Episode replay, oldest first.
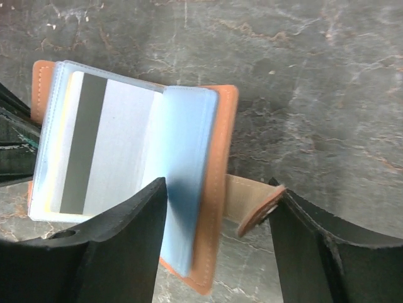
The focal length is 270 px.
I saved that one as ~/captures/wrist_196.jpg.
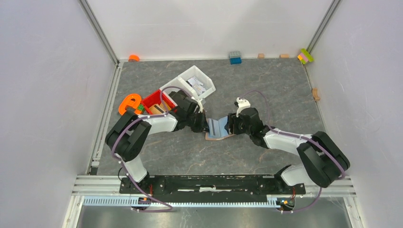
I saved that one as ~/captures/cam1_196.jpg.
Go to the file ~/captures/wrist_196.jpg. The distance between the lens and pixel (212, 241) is 13.1 centimeters.
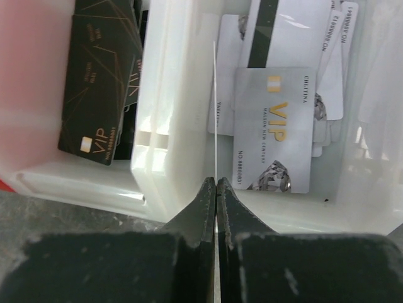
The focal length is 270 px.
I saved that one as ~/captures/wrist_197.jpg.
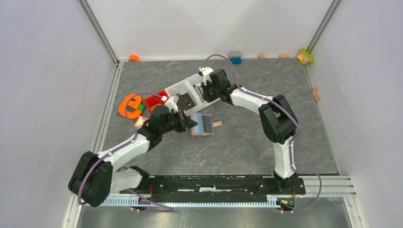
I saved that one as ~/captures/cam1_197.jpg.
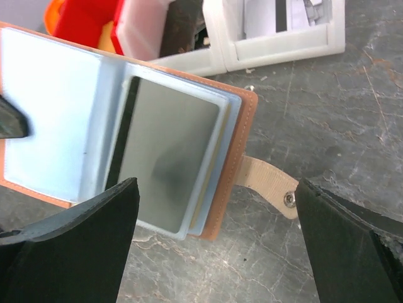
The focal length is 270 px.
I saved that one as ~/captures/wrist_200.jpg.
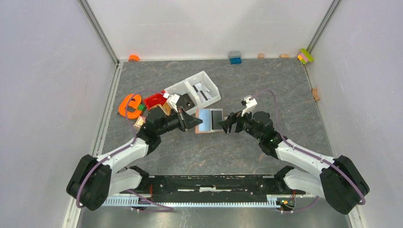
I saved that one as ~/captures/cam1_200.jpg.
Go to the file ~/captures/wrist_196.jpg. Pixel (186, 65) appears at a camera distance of 18.5 centimeters.
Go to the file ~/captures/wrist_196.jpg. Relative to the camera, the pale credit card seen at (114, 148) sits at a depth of 17.2 centimeters.
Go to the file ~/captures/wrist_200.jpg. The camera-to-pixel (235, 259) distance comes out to 25.1 centimeters.
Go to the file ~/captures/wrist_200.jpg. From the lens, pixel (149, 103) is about 15.1 centimeters away.
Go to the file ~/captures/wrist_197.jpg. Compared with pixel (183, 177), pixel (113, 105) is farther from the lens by 4.8 centimeters.
